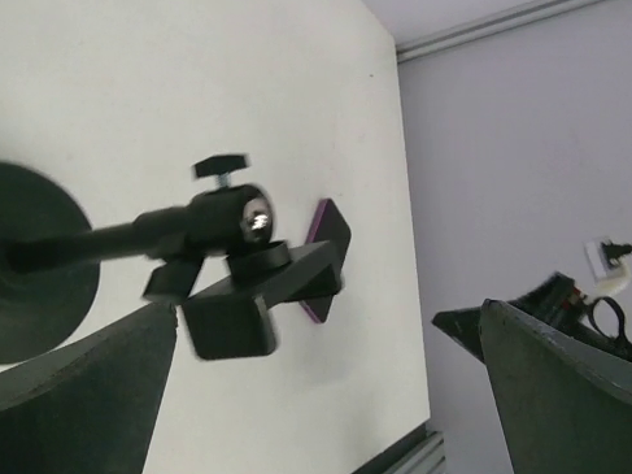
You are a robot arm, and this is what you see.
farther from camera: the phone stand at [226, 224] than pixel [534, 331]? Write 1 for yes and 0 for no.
1
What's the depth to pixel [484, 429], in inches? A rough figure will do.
34
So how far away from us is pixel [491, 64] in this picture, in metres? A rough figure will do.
0.92
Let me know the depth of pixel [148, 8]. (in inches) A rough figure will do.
16
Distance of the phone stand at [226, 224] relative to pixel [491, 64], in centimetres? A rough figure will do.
87
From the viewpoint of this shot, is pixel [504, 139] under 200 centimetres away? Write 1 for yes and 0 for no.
1
